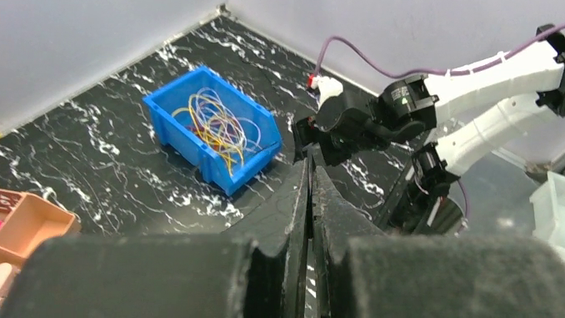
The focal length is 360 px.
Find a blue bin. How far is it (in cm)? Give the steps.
Position in the image: (167, 98)
Edge pixels: (166, 85), (262, 167)
Size in the image = √((262 − 166)² + (167 − 85)²) = 126 px
Real size ≈ 25.4 cm
Distance = focal length × real size ÷ size in the image = 360 × 25.4 ÷ 126 = 72.6 cm
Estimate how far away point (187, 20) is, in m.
1.043
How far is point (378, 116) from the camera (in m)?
0.539
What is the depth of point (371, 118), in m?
0.532
